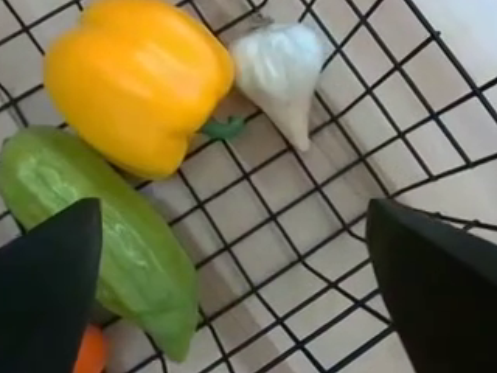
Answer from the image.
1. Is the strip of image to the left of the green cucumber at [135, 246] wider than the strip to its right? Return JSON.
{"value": "no"}
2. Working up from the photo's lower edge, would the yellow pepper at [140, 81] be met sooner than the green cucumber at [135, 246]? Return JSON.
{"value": "no"}
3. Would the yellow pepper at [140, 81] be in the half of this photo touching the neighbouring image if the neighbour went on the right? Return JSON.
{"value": "no"}
